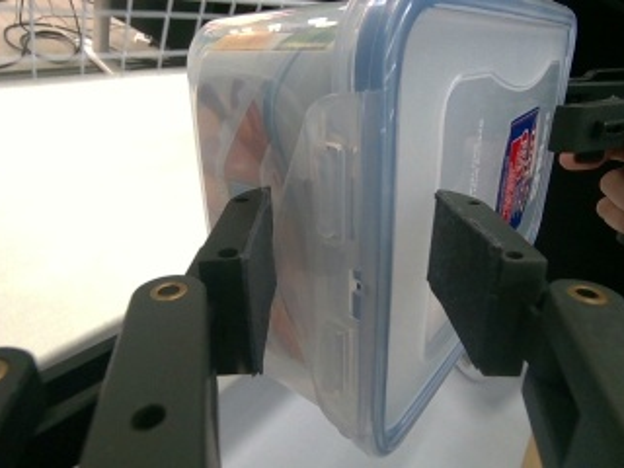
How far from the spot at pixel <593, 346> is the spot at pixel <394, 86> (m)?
Around 0.066m.
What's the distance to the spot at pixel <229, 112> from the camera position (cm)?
The camera is 14.4cm from the spot at pixel <229, 112>.
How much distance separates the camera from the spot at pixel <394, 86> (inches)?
Its depth is about 3.8in.
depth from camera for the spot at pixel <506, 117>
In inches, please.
7.3in, roughly.
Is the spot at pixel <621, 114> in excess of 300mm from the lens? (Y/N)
N
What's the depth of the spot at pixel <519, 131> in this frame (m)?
0.202m, roughly.
